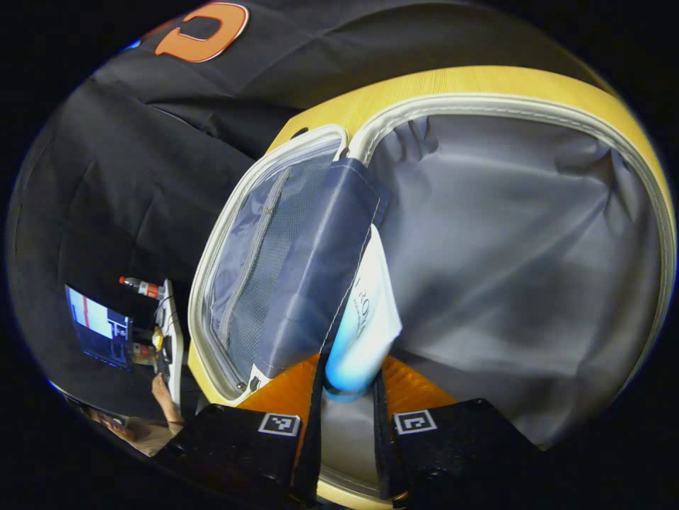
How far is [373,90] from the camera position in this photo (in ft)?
0.992

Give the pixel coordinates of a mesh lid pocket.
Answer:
(252, 283)

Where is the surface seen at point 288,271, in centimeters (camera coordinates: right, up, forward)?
(-2.8, -1.0, 12.1)

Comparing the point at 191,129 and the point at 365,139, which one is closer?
the point at 365,139

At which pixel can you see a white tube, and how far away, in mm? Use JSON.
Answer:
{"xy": [369, 312], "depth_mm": 94}

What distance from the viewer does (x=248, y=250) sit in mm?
230

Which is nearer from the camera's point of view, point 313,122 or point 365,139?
point 365,139

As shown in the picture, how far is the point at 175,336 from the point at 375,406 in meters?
0.642

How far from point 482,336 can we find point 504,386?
41 mm

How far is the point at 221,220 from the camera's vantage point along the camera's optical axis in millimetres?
266

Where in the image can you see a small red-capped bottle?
(141, 286)

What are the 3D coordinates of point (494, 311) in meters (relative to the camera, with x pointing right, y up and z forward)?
(0.089, -0.037, 0.103)

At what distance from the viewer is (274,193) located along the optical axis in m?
0.233

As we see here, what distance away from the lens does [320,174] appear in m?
0.189

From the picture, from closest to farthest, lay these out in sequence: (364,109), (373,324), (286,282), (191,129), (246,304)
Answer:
(373,324), (286,282), (246,304), (364,109), (191,129)

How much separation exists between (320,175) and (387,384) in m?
0.185

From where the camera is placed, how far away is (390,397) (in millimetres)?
76

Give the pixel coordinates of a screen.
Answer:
(98,326)

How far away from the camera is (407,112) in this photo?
0.123 m

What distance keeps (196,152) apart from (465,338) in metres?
0.853

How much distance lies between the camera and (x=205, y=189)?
672 millimetres

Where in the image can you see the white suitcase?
(507, 106)
